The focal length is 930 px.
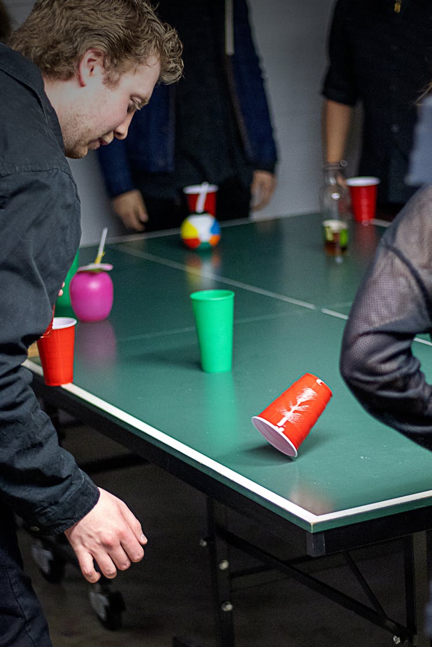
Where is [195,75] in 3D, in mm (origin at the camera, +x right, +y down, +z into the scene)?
(-92, -1120, 4172)

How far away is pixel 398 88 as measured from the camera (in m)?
3.82

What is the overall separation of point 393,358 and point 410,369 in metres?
0.03

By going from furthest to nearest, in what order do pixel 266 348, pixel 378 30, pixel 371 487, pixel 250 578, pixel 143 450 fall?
pixel 378 30
pixel 250 578
pixel 266 348
pixel 143 450
pixel 371 487

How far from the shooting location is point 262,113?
426cm

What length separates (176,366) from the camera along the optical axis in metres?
1.96

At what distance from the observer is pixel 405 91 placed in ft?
12.5

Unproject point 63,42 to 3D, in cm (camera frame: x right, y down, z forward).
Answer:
(-22, -41, 136)

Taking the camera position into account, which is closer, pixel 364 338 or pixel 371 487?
pixel 364 338

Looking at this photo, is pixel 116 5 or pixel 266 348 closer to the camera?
pixel 116 5

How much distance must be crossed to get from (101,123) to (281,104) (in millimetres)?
4070

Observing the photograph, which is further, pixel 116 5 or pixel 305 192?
pixel 305 192

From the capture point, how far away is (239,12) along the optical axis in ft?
13.8

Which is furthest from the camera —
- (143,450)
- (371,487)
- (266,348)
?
(266,348)

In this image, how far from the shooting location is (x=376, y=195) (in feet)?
11.7

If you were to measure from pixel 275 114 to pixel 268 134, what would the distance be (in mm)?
1086

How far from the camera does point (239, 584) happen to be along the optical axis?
8.61ft

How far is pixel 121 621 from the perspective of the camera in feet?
8.00

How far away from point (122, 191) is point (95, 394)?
233cm

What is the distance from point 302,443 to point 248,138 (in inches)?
115

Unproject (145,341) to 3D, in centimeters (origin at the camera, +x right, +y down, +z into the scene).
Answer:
(-16, 4, 215)

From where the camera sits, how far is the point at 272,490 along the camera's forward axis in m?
1.34

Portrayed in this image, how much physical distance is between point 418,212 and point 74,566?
6.91 ft
